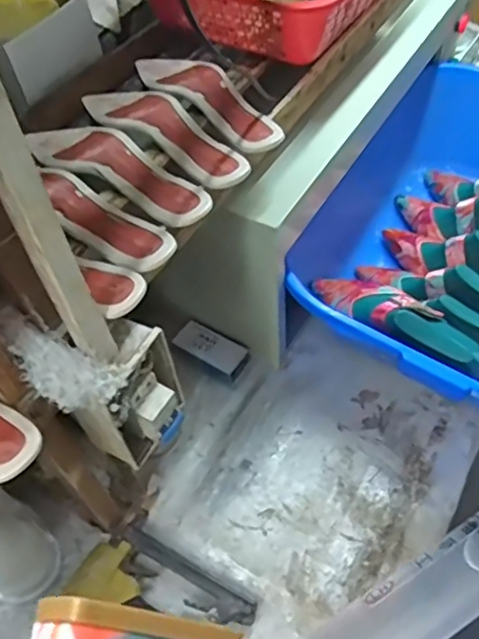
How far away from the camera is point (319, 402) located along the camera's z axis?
0.82 meters

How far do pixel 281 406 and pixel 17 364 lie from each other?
42.1cm

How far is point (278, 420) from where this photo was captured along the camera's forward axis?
0.81 meters

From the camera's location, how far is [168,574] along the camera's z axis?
69.9 cm

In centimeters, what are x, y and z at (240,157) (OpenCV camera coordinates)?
(0.2, -16.6, 61.8)

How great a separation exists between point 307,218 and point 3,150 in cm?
67.5

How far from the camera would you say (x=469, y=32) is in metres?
1.17

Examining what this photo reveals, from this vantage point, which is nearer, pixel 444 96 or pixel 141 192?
pixel 141 192

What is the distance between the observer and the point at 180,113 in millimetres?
658

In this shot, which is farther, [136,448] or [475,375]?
[475,375]

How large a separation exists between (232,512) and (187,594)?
4.17 inches

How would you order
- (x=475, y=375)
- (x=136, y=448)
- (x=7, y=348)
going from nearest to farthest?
(x=7, y=348) → (x=136, y=448) → (x=475, y=375)

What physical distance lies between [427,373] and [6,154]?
1.597 feet

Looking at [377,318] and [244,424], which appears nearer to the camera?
[377,318]

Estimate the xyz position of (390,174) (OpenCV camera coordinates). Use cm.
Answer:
(26.7, -25.6, 105.5)

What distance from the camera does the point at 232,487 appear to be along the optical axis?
2.479 feet

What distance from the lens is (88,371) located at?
0.50 m

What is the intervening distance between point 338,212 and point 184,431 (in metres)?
0.45

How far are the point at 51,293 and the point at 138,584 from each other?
38.8 centimetres

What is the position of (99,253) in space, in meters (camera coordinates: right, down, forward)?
(-0.128, -0.061, 0.556)

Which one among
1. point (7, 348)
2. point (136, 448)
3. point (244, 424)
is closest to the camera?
point (7, 348)

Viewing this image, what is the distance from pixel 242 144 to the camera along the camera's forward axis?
2.066ft

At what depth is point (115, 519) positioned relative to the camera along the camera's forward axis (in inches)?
28.15
